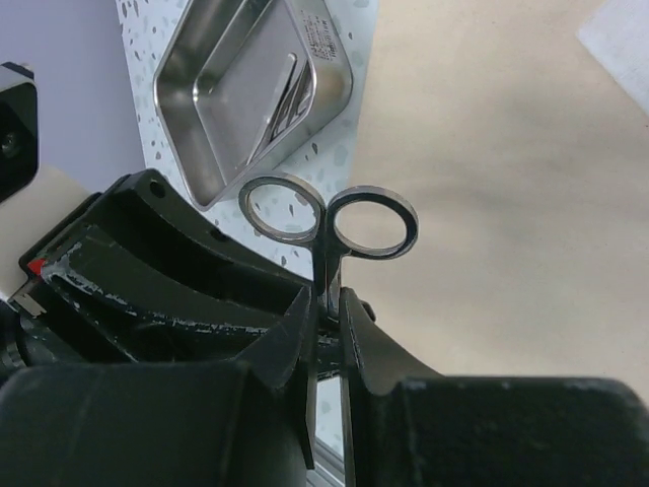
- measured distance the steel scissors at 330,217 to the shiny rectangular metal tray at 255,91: 30.1cm
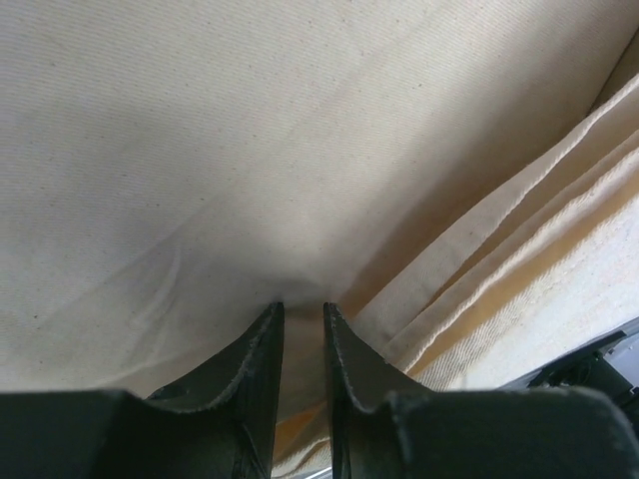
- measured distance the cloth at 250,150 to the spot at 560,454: 9.0cm
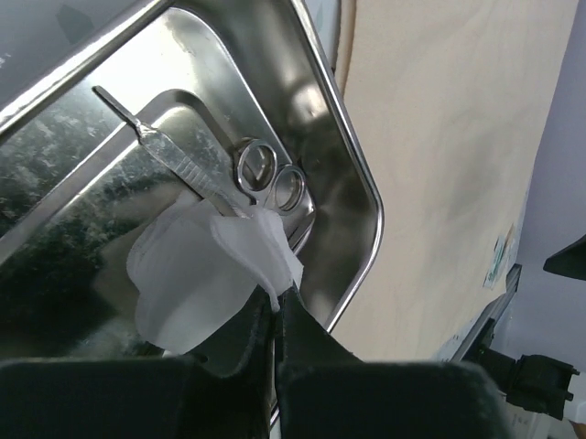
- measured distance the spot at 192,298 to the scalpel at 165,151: 5.9cm
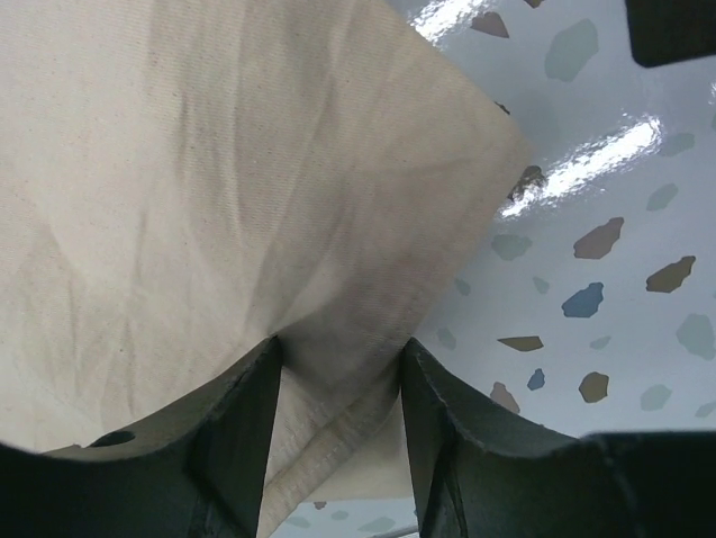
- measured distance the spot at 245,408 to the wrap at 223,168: 8.7cm
